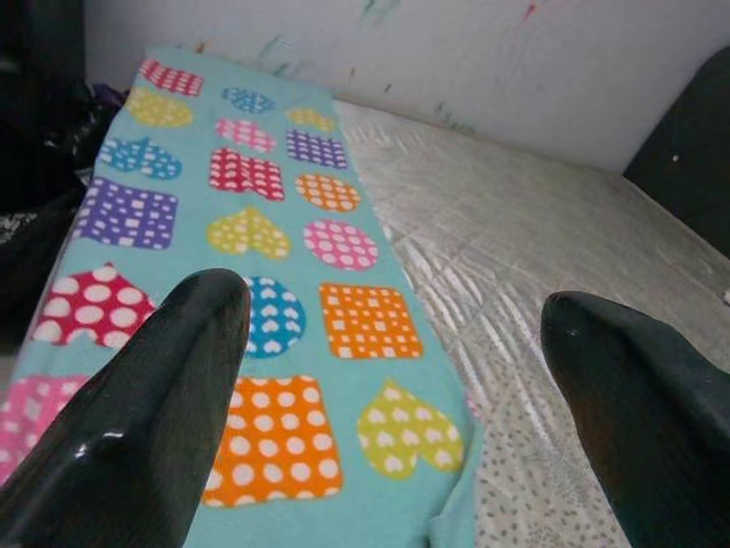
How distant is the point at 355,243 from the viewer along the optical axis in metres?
0.79

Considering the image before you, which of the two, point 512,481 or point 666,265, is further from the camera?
point 666,265

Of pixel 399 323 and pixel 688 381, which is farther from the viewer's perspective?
pixel 399 323

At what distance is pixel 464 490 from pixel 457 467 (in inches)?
1.02

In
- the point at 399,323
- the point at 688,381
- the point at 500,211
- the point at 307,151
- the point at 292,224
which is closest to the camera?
the point at 688,381

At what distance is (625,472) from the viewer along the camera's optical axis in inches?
2.86

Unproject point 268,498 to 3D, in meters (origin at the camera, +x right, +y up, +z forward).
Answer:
(-0.090, -0.202, 0.415)

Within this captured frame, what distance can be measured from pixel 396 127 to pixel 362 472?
3.503 ft

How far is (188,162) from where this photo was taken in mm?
793

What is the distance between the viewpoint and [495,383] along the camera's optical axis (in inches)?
25.16

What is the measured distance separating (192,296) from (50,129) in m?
1.03

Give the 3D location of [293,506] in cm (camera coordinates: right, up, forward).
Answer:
(-6.8, -20.9, 41.6)

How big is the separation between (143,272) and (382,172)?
0.61 meters

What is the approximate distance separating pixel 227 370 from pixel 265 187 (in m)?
0.77

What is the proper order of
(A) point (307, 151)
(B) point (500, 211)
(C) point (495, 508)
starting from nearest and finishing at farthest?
1. (C) point (495, 508)
2. (A) point (307, 151)
3. (B) point (500, 211)

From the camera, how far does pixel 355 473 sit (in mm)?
461

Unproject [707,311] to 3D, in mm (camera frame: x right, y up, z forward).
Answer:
(801, -90, 1095)

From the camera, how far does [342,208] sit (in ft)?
2.83

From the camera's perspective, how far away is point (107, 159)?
715mm

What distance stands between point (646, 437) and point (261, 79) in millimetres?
1304

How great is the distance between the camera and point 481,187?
1.20m

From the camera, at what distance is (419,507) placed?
1.491 ft

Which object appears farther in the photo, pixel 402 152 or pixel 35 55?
pixel 402 152
